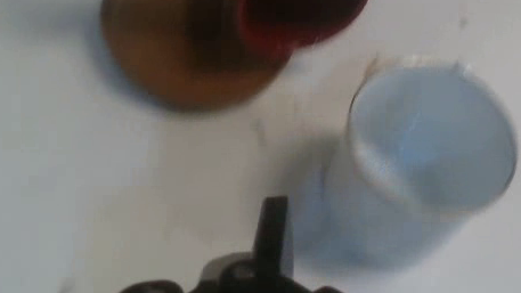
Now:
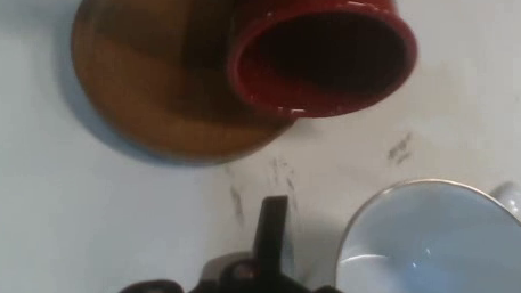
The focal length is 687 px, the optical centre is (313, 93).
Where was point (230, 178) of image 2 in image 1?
[249, 114]
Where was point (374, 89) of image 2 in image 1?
[345, 16]
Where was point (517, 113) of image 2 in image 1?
[455, 22]
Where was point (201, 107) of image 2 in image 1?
[214, 64]
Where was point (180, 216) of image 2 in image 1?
[220, 145]
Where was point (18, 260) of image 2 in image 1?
[109, 199]
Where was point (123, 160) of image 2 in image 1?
[165, 114]
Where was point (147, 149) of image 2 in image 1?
[181, 104]
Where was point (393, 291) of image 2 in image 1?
[394, 167]
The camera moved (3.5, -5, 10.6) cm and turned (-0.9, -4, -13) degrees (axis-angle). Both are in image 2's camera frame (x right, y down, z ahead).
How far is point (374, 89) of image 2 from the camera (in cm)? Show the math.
Same point in image 1: (345, 16)
Lens distortion: small
Without the rotation = (345, 16) rotated by (0.9, 4, 13) degrees = (411, 19)
Parallax in y = 19 - 89 = -70 px
Pixels from centre = 19 - 93 = -74 px
Depth = (focal length * move down - pixels from centre * move ahead) / parallax = (687 * (-5) - (-74) * 10.6) / (-70) = (-3435 - (-784.4)) / (-70) = -2650.6 / (-70) = 37.9 cm
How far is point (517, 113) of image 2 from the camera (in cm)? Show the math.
Same point in image 1: (455, 22)
Lens distortion: small
Without the rotation = (455, 22) rotated by (0.9, 4, 13) degrees = (520, 50)
Parallax in y = 50 - 113 = -63 px
Pixels from centre = 50 - 93 = -43 px
Depth = (focal length * move down - pixels from centre * move ahead) / parallax = (687 * (-5) - (-43) * 10.6) / (-63) = (-3435 - (-455.8)) / (-63) = -2979.2 / (-63) = 47.3 cm
